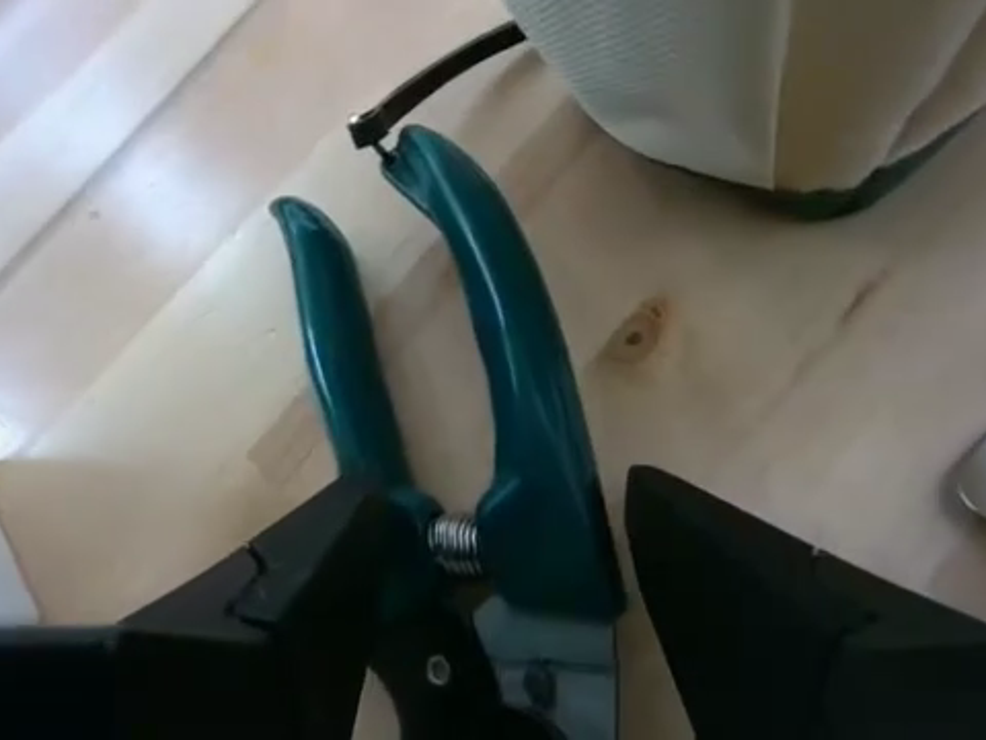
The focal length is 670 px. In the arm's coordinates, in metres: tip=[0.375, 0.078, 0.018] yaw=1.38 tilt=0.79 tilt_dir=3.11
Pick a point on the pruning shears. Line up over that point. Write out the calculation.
Pruning shears: at (531, 412)
Where the gripper would land: (510, 491)
Gap right in the image ~ 0.005 m
Gap up in the image ~ 0.007 m
Image right, in the arm's axes = (cos(yaw), sin(yaw)) = (cos(1.38), sin(1.38)) = (0.190, 0.982)
Image up, in the arm's axes = (-sin(yaw), cos(yaw)) = (-0.982, 0.190)
Move = gap right * image right + gap up * image up = 0.005 * (0.190, 0.982) + 0.007 * (-0.982, 0.190) = (-0.006, 0.006) m
Target = tip + move = (0.375, 0.078) + (-0.006, 0.006) = (0.369, 0.084) m
Distance to move = sqrt((-0.006)**2 + 0.006**2) = 0.008 m
Already lined up (within 0.02 m)? 0.008 < 0.02, so yes
